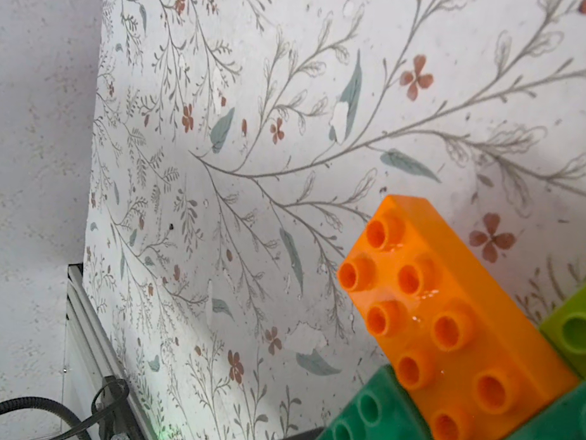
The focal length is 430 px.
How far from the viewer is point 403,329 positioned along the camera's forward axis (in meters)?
0.111

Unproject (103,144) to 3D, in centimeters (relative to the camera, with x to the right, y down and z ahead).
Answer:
(-19.6, -7.0, 47.8)

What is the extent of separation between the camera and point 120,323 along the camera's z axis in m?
0.437

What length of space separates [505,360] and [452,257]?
0.092 feet

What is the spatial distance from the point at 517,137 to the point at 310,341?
0.124 m

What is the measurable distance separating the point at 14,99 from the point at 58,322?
0.952 feet

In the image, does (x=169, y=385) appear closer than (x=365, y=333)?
No

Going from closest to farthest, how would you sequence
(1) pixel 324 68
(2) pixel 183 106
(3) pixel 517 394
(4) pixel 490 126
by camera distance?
(3) pixel 517 394 < (4) pixel 490 126 < (1) pixel 324 68 < (2) pixel 183 106

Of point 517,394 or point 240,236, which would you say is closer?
point 517,394

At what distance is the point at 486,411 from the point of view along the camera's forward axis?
0.295 ft

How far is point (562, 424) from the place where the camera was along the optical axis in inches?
2.98

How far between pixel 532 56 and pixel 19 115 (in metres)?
0.561

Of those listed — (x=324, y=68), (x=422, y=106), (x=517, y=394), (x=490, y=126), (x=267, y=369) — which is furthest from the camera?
(x=267, y=369)

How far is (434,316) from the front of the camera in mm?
101

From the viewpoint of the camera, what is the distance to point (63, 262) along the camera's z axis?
617 millimetres

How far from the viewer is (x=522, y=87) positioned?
130mm

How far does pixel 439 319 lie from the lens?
100 mm

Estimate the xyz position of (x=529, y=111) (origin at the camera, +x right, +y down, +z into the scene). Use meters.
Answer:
(0.072, -0.030, 0.127)

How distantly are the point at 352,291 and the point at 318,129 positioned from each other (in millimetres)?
100

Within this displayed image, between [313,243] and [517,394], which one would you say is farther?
[313,243]

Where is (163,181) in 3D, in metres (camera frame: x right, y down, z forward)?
(-0.100, -0.026, 0.352)

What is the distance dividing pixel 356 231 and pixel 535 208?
75 millimetres

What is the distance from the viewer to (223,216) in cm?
27.4
